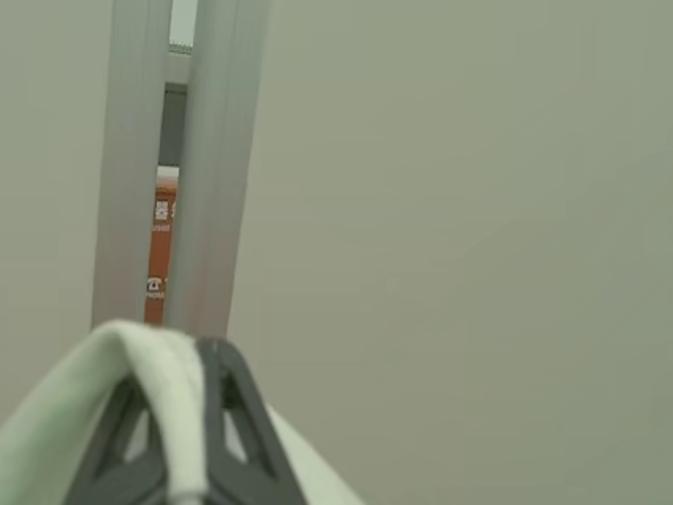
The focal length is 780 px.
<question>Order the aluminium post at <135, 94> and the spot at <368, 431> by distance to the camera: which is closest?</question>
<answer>the aluminium post at <135, 94></answer>
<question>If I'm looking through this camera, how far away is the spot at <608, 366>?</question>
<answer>57.5 centimeters</answer>
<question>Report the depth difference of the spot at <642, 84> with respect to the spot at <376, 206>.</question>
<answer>7.5 centimeters</answer>
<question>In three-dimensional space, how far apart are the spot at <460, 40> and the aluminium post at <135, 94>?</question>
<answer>19.2 centimeters</answer>
